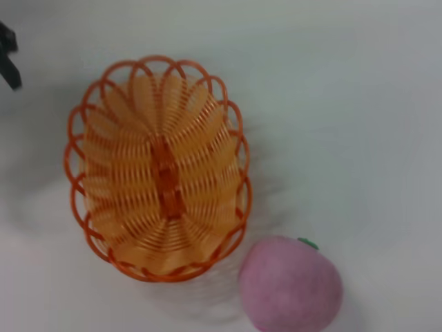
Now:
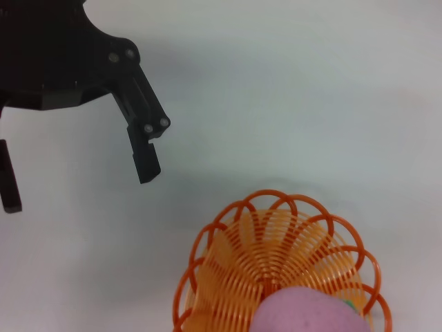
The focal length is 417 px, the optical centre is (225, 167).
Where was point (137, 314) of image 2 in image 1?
[53, 202]
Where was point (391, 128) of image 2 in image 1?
out of view
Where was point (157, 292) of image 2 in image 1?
[65, 180]
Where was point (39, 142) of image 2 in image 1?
out of view
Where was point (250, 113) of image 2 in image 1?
[105, 16]
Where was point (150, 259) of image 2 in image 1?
[52, 159]
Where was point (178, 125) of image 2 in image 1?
[43, 49]
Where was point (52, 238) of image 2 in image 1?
out of view
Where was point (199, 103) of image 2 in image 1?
[56, 25]
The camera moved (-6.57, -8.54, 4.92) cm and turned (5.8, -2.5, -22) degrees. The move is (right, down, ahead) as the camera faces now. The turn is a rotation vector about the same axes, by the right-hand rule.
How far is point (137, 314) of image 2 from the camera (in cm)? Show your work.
Match in image 1: (53, 202)
Lens distortion: small
Without the rotation = (53, 202) rotated by (-5.8, 2.5, 22) degrees = (64, 180)
Parallax in y = 180 - 314 = -134 px
Pixels from centre = 180 - 167 = 13 px
Depth = (focal length * move down - pixels from centre * move ahead) / parallax = (417 * (-8.54) - 13 * 4.92) / (-134) = (-3561.18 - 63.96) / (-134) = -3625.14 / (-134) = 27.1 cm
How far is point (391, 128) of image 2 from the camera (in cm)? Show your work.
Match in image 1: out of view, so can't triangulate
Estimated depth ≈ 38.7 cm
